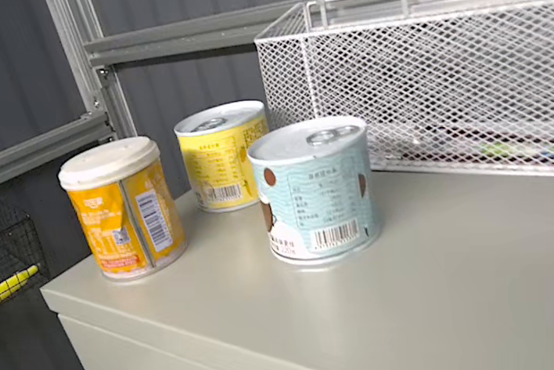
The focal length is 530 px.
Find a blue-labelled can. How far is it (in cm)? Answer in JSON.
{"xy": [311, 167], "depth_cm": 29.5}
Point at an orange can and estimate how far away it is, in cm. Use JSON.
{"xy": [113, 180], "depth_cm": 32.8}
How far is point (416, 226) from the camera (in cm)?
32.9
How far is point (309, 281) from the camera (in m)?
0.303
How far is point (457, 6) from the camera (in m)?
0.428
